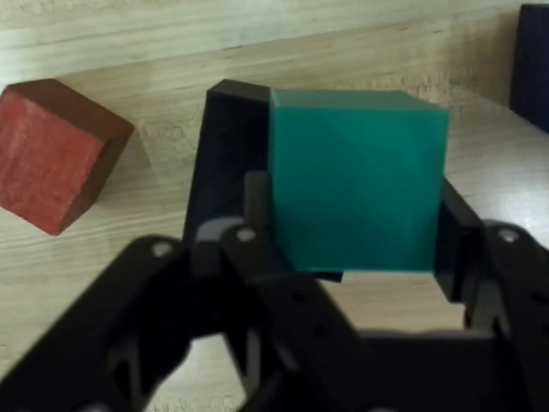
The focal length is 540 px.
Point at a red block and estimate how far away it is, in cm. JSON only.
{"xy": [53, 142], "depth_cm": 23.3}
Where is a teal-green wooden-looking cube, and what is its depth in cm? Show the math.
Position in the image: (356, 153)
Edges: (272, 179), (441, 183)
Span in the image = sqrt((441 - 272)^2 + (183 - 179)^2) = 169 px
Actual span: about 4.5 cm
Distance = focal length * actual span / span in the image = 540 * 4.5 / 169 = 14.4 cm
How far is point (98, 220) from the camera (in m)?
0.295
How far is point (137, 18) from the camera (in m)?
0.272
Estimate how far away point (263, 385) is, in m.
0.085
